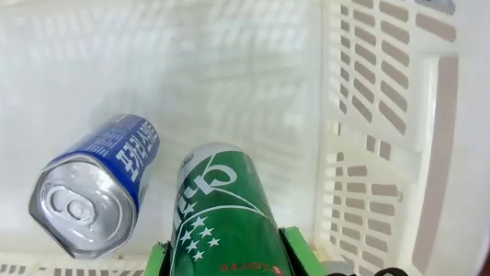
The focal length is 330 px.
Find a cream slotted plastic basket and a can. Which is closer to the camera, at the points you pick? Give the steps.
Cream slotted plastic basket: pixel (346, 58), depth ≈ 22.1 cm
Can: pixel (88, 191), depth ≈ 14.1 cm
Depths: 14.1 < 22.1
Closer to the camera: can
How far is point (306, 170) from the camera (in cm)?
28.1
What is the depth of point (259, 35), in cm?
25.1
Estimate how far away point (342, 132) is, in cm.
23.7
